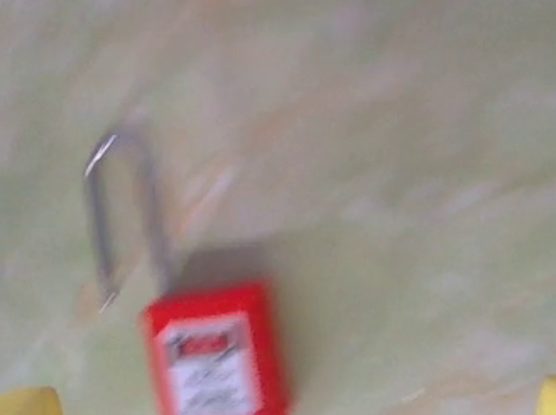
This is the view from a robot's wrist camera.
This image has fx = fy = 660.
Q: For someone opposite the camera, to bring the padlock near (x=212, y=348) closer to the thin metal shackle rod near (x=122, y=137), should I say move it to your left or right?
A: Right
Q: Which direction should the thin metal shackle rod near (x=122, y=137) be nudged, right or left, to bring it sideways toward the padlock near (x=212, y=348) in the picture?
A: Right
